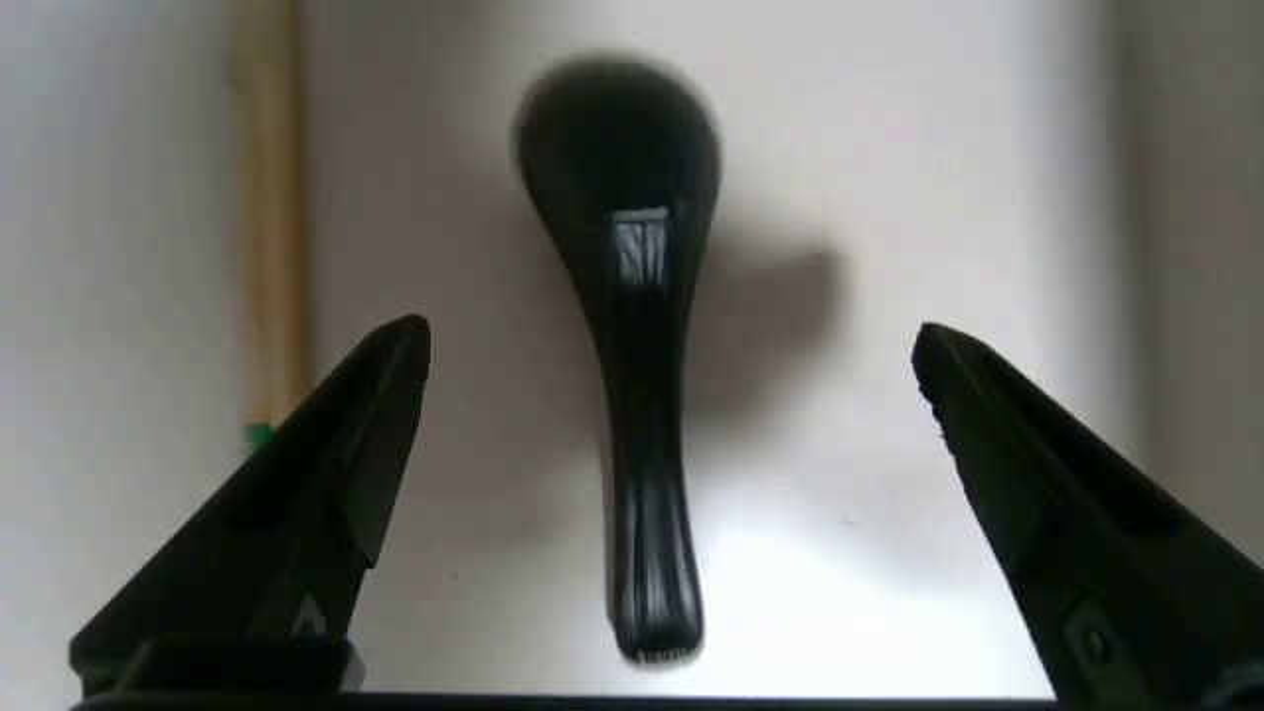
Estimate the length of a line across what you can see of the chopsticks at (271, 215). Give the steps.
Physical size ≈ 1.5 cm
Edges: (244, 216), (307, 214)
Size in the image = √((307 − 244)² + (216 − 214)²) = 63 px
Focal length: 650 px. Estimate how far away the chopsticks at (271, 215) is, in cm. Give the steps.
Depth = focal length × physical size ÷ size in the image = 650 × 1.5 ÷ 63 = 15.5 cm
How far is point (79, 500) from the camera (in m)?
0.161
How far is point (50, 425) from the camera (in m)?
0.159
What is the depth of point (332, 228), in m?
0.165
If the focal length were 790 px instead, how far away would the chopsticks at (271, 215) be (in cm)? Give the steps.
Depth = focal length × physical size ÷ size in the image = 790 × 1.5 ÷ 63 = 18.8 cm
